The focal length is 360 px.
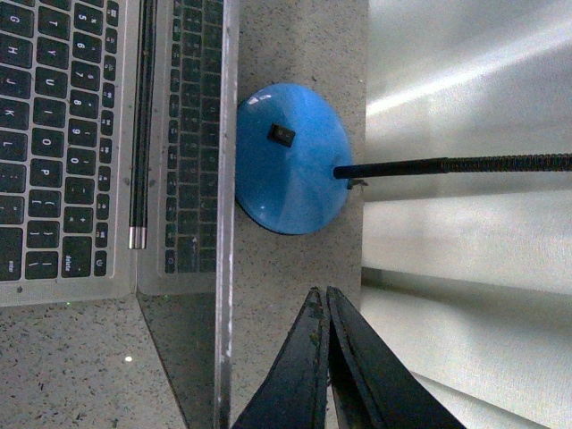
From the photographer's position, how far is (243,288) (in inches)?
12.22

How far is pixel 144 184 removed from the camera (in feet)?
0.84

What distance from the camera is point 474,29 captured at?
35.9cm

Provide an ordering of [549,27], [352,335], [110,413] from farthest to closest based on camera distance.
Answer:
[549,27] → [110,413] → [352,335]

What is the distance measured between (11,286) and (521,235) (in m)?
0.34

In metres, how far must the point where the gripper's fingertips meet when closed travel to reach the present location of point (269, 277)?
0.23

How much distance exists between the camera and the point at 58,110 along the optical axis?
0.23m

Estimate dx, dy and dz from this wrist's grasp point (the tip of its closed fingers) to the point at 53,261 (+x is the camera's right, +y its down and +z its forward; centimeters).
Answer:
(-15.6, 0.4, 12.3)

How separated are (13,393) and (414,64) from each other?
1.512 feet

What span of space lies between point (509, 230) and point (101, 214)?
0.30 m

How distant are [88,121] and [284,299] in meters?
0.22

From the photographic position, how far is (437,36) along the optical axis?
0.39m

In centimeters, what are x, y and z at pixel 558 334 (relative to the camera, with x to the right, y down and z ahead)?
(19.7, 8.4, 25.6)

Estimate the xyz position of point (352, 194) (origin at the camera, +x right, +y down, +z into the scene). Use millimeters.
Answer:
(72, -27, 391)

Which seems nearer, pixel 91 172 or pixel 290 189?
pixel 91 172

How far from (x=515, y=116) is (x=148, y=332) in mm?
332

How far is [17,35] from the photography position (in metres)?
0.22

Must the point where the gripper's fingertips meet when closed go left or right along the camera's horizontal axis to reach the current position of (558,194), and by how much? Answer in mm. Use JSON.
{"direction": "right", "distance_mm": 193}

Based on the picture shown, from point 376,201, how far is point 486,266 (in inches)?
5.51

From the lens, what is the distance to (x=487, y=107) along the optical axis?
0.969 ft

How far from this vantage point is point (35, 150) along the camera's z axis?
0.717 feet

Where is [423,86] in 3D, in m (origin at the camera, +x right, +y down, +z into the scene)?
(0.133, -0.130, 0.345)

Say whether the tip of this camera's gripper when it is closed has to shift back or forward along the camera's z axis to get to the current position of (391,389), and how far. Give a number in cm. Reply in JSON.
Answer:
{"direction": "back", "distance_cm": 3.7}

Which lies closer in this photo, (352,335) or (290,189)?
(352,335)

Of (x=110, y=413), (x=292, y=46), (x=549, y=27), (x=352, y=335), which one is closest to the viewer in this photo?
(x=352, y=335)

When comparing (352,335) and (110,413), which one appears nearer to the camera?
(352,335)

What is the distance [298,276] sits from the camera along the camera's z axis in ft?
1.14
